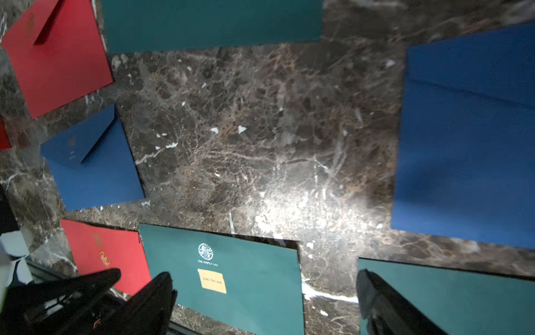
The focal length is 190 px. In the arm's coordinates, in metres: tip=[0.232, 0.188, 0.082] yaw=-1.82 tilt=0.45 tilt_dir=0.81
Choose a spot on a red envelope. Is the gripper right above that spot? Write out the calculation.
Red envelope: pixel (53, 42)
Going straight down, the gripper lands at: (299, 214)
Gap right in the image ≈ -0.315 m
Gap up in the image ≈ 0.160 m
Image right, in the arm's axes = (cos(yaw), sin(yaw)) = (cos(-1.82), sin(-1.82)) = (-0.247, -0.969)
Image up, in the arm's axes = (-sin(yaw), cos(yaw)) = (0.969, -0.247)
Move = gap right × image right + gap up × image up = -0.315 × (-0.247, -0.969) + 0.160 × (0.969, -0.247) = (0.233, 0.266) m
Target = tip + move = (0.232, 0.188) + (0.233, 0.266) = (0.465, 0.454) m
Distance to move = √(0.233² + 0.266²) = 0.354 m
Lined up (within 0.02 m)? 0.354 ≥ 0.02, so no
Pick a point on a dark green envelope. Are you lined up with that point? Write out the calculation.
Dark green envelope: pixel (471, 303)
Going straight down, the gripper lands at: (299, 214)
Gap right in the image ≈ 0.119 m
Gap up in the image ≈ -0.039 m
Image right, in the arm's axes = (cos(yaw), sin(yaw)) = (cos(-1.82), sin(-1.82)) = (-0.247, -0.969)
Image up, in the arm's axes = (-sin(yaw), cos(yaw)) = (0.969, -0.247)
Move = gap right × image right + gap up × image up = 0.119 × (-0.247, -0.969) + (-0.039) × (0.969, -0.247) = (-0.067, -0.106) m
Target = tip + move = (0.232, 0.188) + (-0.067, -0.106) = (0.165, 0.082) m
Distance to move = √((-0.067)² + (-0.106)²) = 0.125 m
Lined up (within 0.02 m)? 0.125 ≥ 0.02, so no
